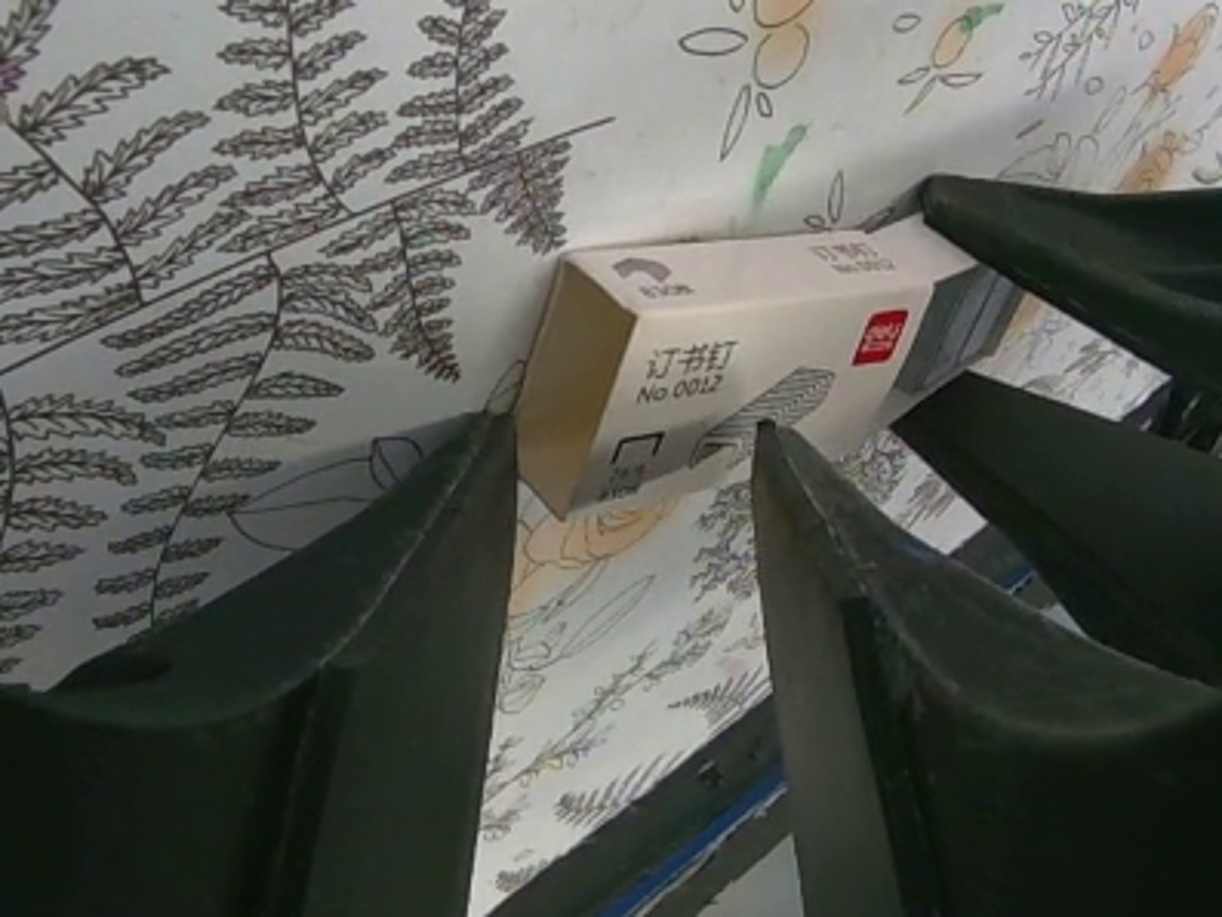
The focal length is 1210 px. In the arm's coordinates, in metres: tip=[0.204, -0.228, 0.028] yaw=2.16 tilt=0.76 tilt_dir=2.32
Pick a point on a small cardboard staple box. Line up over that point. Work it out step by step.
Small cardboard staple box: at (678, 349)
Where the gripper would land: (632, 446)
Error right in the image ≈ 0.005 m
Error up in the image ≈ 0.016 m
Image right, in the arm's axes = (cos(yaw), sin(yaw)) = (cos(2.16), sin(2.16)) = (-0.556, 0.831)
Image up, in the arm's axes = (-sin(yaw), cos(yaw)) = (-0.831, -0.556)
Move = error right × image right + error up × image up = 0.005 × (-0.556, 0.831) + 0.016 × (-0.831, -0.556) = (-0.016, -0.005) m
Goal = tip + move = (0.204, -0.228) + (-0.016, -0.005) = (0.188, -0.233) m
Distance to move = √((-0.016)² + (-0.005)²) = 0.017 m
Lined up before moving (within 0.02 m)? 0.017 < 0.02, so yes
